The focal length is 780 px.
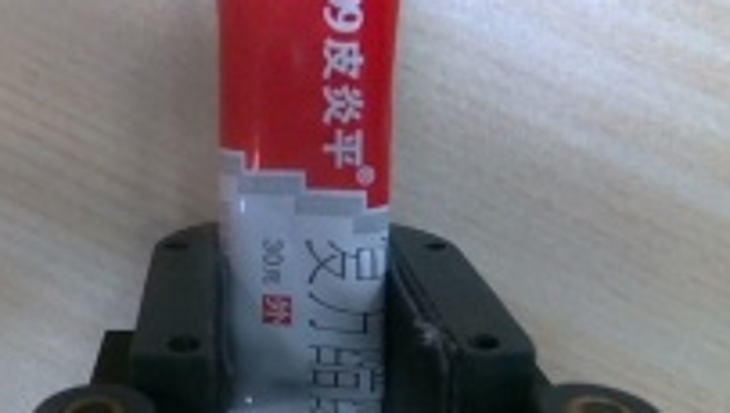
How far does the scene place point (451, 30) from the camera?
10.7cm

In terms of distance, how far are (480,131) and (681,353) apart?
4.3 cm

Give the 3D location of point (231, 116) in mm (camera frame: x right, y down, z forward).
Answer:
(-14, -9, 80)

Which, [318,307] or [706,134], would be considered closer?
[318,307]

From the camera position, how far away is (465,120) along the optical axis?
0.11 m

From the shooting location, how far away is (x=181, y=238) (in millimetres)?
107

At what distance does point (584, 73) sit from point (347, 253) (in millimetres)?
46

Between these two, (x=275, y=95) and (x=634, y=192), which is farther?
(x=634, y=192)

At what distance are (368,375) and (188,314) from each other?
0.02 metres

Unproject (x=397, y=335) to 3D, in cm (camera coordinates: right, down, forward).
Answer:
(0.3, 1.4, 8.5)

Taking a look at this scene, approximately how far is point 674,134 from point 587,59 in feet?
0.05

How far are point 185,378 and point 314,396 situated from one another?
20mm

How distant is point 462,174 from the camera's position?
11.0 cm

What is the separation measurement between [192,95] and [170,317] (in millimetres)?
40

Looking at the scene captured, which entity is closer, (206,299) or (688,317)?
(206,299)

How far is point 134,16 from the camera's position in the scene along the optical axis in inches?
4.00

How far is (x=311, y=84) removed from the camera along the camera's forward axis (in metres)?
0.08

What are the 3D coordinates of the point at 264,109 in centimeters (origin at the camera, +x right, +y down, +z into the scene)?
(-1.0, -1.0, 7.9)

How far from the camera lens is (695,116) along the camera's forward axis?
0.367 ft

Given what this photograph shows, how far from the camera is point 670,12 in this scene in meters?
0.11

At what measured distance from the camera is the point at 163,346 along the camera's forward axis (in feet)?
0.23
